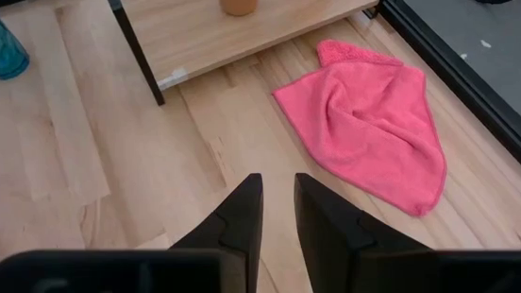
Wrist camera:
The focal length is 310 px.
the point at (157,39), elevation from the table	0.045 meters
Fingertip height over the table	0.292 meters
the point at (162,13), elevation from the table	0.045 meters
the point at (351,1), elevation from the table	0.044 meters
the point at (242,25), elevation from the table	0.045 meters
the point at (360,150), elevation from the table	0.016 meters
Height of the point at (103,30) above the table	0.000 meters
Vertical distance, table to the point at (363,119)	0.018 meters
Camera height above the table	0.398 meters
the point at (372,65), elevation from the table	0.020 meters
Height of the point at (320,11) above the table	0.044 meters
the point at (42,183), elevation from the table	0.000 meters
